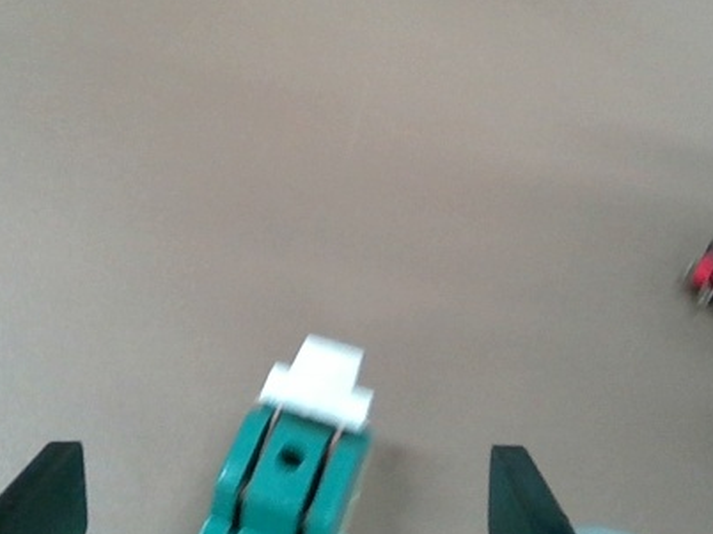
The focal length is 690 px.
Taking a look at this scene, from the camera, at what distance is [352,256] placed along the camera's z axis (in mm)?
344

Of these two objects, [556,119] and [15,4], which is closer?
[556,119]

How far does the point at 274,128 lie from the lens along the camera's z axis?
400mm

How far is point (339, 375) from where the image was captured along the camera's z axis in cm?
25.0

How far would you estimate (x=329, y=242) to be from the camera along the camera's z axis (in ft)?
1.14

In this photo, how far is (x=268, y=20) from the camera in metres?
0.47

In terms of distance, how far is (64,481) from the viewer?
0.14 metres

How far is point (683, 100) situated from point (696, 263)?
0.14 meters

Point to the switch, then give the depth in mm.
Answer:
[281, 501], 220 mm

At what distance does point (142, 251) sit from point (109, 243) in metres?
0.02

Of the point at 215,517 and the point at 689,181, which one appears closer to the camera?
the point at 215,517

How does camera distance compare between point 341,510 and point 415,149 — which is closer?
point 341,510

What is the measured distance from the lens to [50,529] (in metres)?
0.14

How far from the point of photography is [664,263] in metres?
0.35

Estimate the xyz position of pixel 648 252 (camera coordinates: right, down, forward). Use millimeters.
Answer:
(149, -8, 357)

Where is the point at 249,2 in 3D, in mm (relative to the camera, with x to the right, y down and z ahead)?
(-78, -191, 483)

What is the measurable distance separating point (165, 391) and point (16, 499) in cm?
16.8

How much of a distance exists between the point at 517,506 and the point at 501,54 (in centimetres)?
38.5
